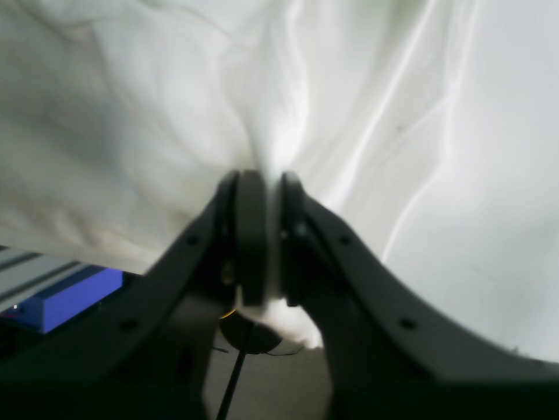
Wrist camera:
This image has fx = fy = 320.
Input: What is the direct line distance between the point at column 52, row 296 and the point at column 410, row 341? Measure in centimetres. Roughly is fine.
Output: 35 cm.
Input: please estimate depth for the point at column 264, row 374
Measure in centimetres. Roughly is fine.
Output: 101 cm.
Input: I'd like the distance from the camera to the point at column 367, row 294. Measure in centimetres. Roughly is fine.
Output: 7 cm.
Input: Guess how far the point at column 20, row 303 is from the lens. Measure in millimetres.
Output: 296 mm.
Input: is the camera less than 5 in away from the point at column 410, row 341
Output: Yes.
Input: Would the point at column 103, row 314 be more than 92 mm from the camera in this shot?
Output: No.
